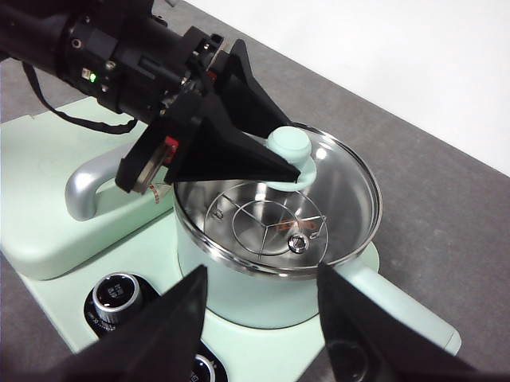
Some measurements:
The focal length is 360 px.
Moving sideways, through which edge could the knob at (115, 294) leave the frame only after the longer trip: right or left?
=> right
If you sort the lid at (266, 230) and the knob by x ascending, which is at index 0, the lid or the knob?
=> the knob
